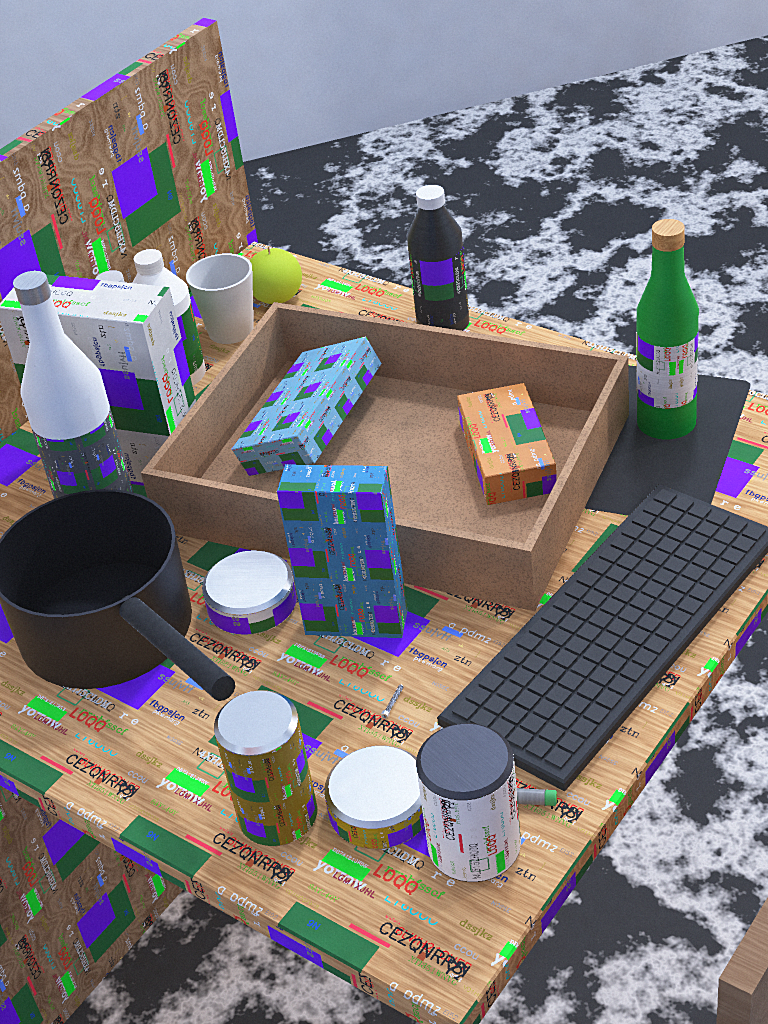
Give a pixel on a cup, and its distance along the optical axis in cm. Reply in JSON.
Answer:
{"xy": [223, 296], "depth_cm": 180.2}

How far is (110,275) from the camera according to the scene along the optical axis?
1789mm

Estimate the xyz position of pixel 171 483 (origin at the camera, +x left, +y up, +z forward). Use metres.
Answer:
(0.205, 0.028, 1.567)

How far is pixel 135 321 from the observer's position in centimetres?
153.0

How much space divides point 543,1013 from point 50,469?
1083mm

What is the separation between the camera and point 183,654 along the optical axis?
4.353ft

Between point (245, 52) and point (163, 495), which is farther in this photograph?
point (245, 52)

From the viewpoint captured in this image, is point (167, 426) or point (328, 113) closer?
point (167, 426)

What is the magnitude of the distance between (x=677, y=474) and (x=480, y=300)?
1884mm

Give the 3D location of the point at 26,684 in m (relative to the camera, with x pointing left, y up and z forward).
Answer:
(0.327, -0.158, 1.481)

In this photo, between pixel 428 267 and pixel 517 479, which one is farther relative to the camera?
pixel 428 267

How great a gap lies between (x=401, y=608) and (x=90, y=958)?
1022 mm

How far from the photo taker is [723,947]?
2208 millimetres

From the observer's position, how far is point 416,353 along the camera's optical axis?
1.730 meters

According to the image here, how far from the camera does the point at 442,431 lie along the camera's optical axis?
5.538ft

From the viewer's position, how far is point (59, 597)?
1.559 metres

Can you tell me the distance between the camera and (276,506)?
5.013ft

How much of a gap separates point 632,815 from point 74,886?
0.815 metres
